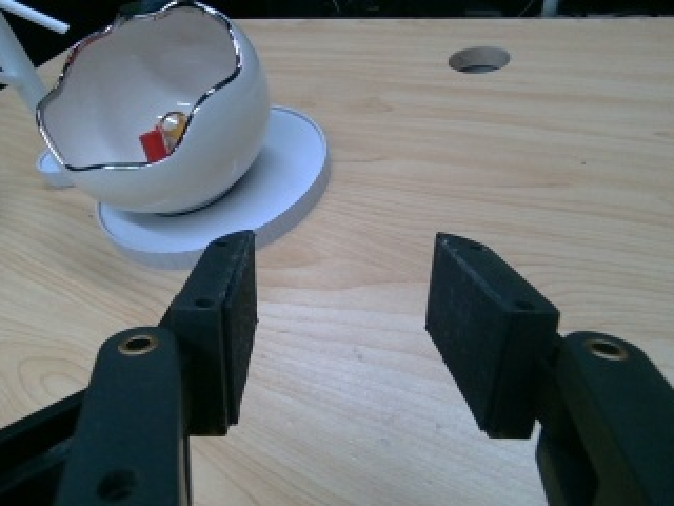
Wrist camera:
1. How much further away from here is the bowl near (180, 159) than the spot at (129, 382)? (Unit: centimeters)
17.4 cm.
2. please estimate depth for the spot at (517, 152)
(Unit: centimeters)
30.4 cm.
3. Camera-to-spot at (430, 243) range? (Unit: centimeters)
26.0 cm.
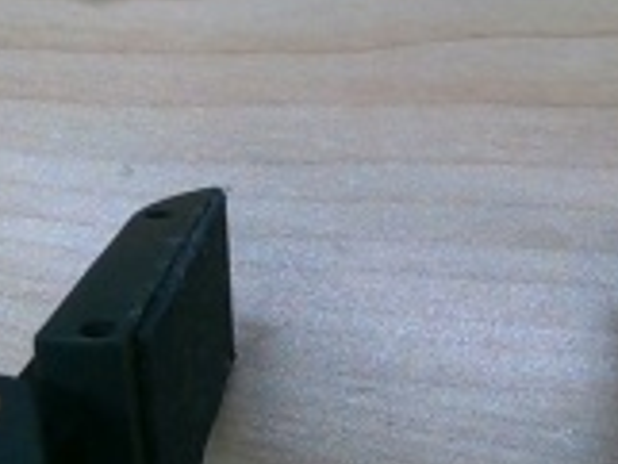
4. How much further away from here is the spot at (527, 408) than the spot at (13, 408)? (Unit: centimeters)
4.0 cm.
5. please estimate depth for the spot at (481, 262)
(Unit: centimeters)
11.4 cm.
6. Camera-to-spot at (47, 377) range? (Unit: centimeters)
6.7 cm.
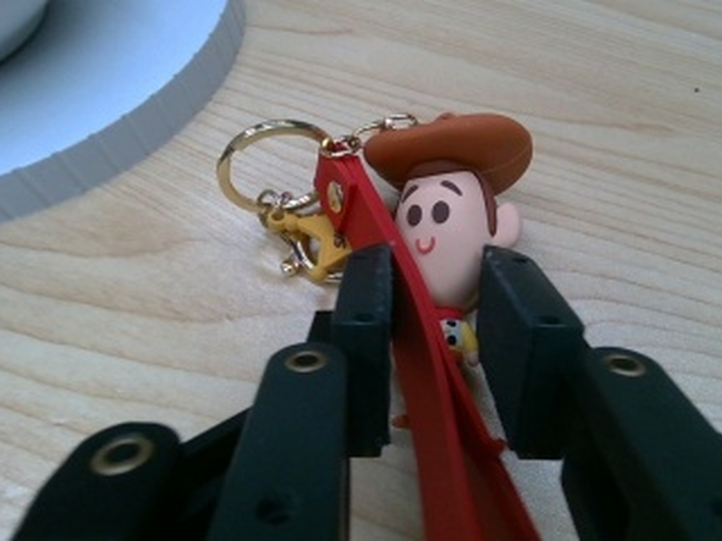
7. How much further away from here is the spot at (183, 273) than the keychain near (450, 226)? (Unit: centimeters)
3.7 cm.
8. please estimate depth for the red strap near (427, 373)
(Unit: centimeters)
8.1 cm.
9. Camera-to-spot at (353, 197) range? (Unit: centimeters)
10.3 cm.
